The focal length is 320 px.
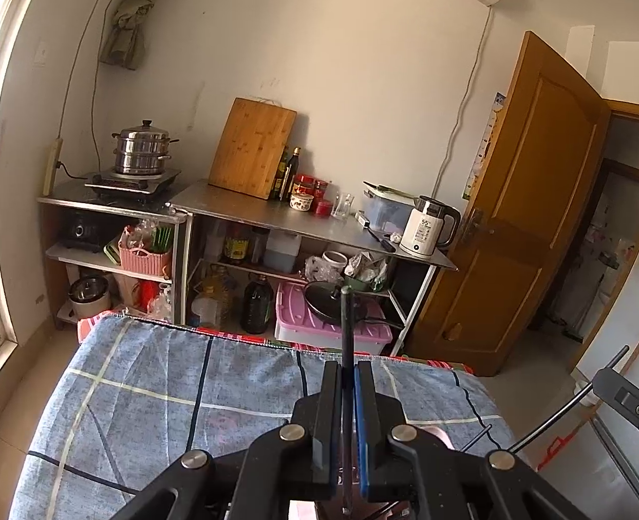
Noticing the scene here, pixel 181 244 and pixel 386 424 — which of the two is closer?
pixel 386 424

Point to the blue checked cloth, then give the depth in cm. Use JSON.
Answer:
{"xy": [148, 407], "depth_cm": 35.4}

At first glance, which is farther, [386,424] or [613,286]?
[613,286]

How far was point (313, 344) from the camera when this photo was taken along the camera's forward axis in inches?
52.83

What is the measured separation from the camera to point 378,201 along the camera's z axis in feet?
4.590

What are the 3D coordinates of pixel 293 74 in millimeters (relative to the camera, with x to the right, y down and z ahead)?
(-145, -895, 1332)

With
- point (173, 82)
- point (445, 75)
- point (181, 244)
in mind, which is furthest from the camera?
point (445, 75)

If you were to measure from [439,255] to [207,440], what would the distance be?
1.238m

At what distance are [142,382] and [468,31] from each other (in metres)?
1.991

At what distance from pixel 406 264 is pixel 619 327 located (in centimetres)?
209.0

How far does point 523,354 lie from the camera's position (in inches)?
88.04

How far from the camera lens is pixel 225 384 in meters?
0.437

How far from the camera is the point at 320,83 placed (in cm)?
136.3

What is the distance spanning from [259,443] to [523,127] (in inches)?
62.63

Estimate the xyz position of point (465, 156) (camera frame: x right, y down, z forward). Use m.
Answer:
(0.793, -0.597, 1.563)

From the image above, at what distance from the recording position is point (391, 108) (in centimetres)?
143.5

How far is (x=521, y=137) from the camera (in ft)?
3.835

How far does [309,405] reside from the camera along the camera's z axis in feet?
0.302
